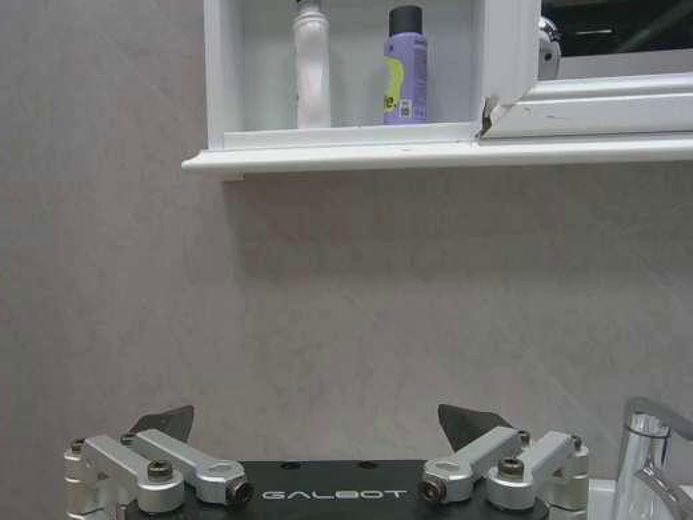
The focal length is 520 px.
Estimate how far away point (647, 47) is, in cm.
50.6
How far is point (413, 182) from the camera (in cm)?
60.2
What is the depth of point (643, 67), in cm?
50.0
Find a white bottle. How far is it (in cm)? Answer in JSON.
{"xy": [309, 24], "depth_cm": 53.4}
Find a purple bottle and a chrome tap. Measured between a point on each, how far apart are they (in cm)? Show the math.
Purple bottle: at (404, 44), depth ~ 51.3 cm
Chrome tap: at (644, 484), depth ~ 51.5 cm
Gap in the image plane ~ 49.9 cm
Depth gap = 51.5 - 51.3 = 0.2 cm
Total distance = sqrt(gap in the image plane**2 + depth gap**2) = sqrt(49.9**2 + 0.2**2) = 49.9 cm
